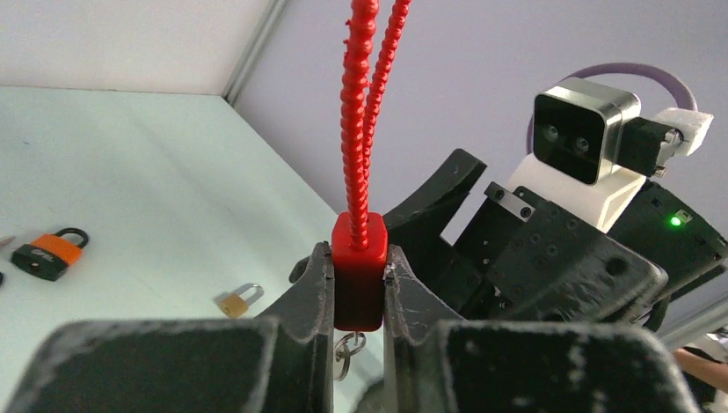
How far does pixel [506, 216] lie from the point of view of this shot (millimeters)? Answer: ~208 mm
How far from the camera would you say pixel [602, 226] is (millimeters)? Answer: ~182 mm
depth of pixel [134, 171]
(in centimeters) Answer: ~57.9 cm
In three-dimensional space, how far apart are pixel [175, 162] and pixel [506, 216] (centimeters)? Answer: ~60.1 cm
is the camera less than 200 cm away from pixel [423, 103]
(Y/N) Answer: Y
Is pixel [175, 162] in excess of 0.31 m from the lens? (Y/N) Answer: Y
